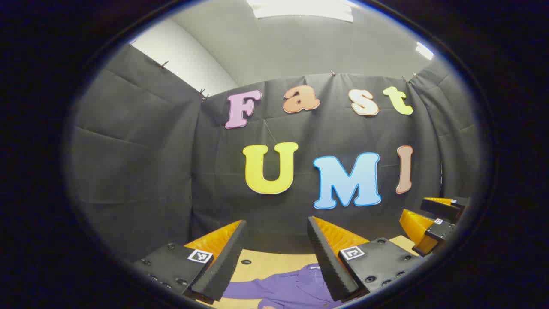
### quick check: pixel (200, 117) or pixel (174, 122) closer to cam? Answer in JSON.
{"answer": "pixel (174, 122)"}

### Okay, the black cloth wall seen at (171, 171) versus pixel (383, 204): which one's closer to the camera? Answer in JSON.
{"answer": "pixel (383, 204)"}

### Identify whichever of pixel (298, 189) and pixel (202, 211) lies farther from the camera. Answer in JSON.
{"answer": "pixel (202, 211)"}

